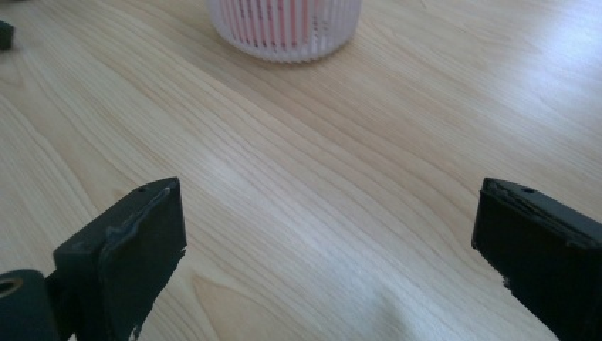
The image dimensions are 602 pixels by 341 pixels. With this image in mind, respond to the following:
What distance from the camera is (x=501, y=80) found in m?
0.218

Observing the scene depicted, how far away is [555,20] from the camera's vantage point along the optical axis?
0.255 meters

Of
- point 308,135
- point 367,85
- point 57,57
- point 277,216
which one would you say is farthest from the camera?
point 57,57

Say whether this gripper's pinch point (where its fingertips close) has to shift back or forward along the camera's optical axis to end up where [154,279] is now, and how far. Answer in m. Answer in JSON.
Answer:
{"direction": "back", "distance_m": 0.040}

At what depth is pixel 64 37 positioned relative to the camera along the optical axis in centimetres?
26.5

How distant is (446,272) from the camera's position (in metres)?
0.148

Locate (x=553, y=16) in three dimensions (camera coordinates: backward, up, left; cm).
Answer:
(-25.8, 12.9, -21.3)

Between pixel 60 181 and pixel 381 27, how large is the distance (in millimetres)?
257

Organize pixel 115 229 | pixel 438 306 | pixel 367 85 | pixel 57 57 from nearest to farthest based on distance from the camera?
pixel 115 229, pixel 438 306, pixel 367 85, pixel 57 57

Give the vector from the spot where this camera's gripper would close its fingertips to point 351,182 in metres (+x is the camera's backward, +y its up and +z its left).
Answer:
(-0.064, -0.001, -0.020)

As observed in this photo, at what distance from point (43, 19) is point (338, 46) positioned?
0.273 m

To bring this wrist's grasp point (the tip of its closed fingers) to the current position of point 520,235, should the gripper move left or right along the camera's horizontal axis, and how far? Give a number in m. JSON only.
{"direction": "right", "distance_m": 0.044}

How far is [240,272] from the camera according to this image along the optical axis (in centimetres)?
15.1

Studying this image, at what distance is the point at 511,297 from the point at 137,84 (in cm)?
26.5

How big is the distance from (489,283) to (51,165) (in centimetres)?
25.4

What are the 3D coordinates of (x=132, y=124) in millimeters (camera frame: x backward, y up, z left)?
(-206, 31, 113)

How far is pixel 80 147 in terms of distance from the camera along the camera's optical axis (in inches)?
7.76

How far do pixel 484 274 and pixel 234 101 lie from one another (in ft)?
0.588

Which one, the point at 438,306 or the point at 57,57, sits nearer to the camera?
the point at 438,306

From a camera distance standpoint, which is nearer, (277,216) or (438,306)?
(438,306)

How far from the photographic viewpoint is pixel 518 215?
0.074 meters

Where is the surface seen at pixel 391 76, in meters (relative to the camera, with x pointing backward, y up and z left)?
(-0.224, 0.068, -0.066)

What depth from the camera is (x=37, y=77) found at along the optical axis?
23.7 cm

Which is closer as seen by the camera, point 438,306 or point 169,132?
point 438,306

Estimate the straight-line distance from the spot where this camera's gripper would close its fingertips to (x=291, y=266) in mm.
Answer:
58

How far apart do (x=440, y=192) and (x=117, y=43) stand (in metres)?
0.275

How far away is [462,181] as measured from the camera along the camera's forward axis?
17.5 centimetres
